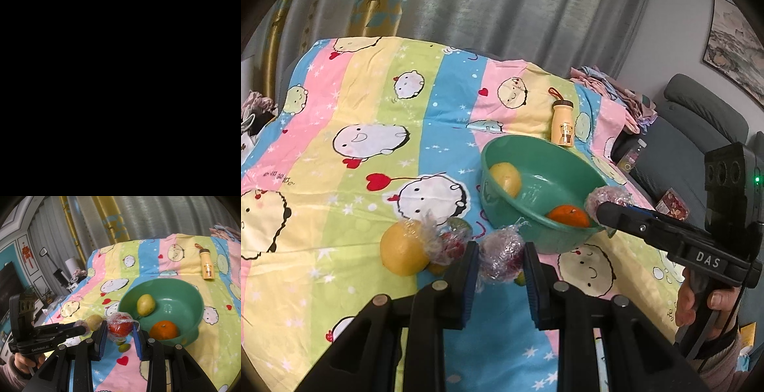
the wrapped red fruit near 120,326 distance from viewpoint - 10.0 cm
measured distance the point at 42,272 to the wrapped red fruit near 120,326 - 272.9 cm
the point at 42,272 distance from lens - 173.7 cm
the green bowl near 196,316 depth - 16.2 cm
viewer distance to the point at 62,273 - 123.6 cm
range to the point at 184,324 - 19.3 cm
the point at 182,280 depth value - 34.0 cm
